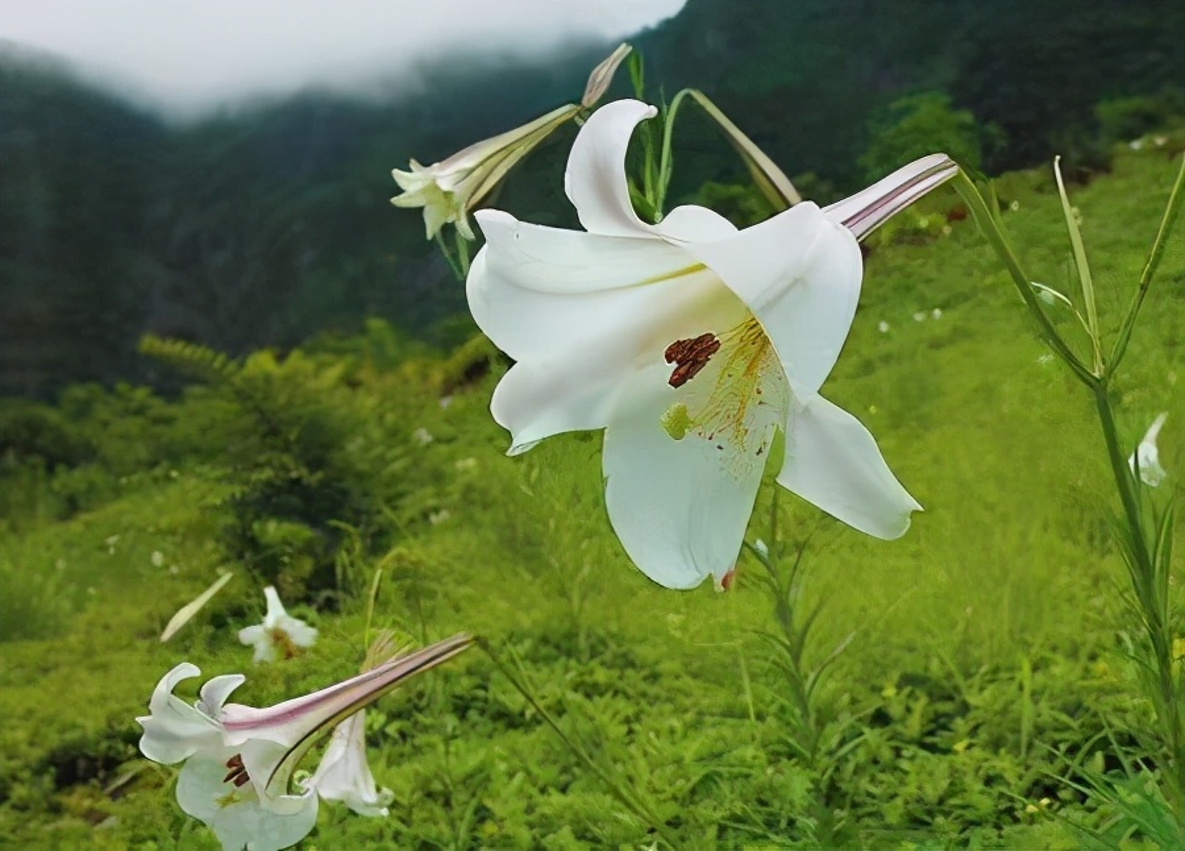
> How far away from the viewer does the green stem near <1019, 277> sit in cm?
35.6cm
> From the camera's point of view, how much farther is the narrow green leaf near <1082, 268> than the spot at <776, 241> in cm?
9.1cm
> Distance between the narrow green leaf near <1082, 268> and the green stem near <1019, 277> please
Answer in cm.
3.5cm
